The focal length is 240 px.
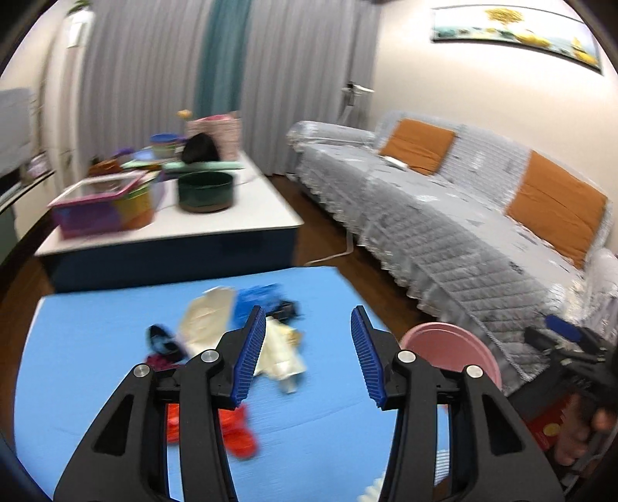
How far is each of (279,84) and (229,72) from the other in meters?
0.481

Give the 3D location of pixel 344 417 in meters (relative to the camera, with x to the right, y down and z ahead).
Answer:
(0.044, 0.209, 0.246)

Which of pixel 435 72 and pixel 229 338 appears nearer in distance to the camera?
pixel 229 338

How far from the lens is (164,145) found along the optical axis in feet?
2.262

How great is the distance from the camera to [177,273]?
0.397 metres

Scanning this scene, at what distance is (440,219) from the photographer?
705mm

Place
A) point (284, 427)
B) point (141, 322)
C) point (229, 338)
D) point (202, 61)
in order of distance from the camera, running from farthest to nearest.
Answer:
1. point (202, 61)
2. point (141, 322)
3. point (284, 427)
4. point (229, 338)

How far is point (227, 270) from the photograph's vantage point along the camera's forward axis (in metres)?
0.440

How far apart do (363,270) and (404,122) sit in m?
1.220

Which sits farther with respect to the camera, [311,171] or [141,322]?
[311,171]

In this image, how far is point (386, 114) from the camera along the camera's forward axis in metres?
1.759

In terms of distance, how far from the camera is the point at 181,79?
1398mm

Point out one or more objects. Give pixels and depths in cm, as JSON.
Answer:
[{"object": "red wrapper", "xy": [236, 429], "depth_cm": 18.2}, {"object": "white packet", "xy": [282, 355], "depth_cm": 26.9}]

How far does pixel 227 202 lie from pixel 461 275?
699mm

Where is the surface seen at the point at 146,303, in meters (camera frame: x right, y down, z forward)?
(-0.290, 0.091, 0.344)

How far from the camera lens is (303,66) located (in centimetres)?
174.3

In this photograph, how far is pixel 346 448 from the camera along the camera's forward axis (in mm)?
208

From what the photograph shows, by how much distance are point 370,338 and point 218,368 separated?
0.061 m
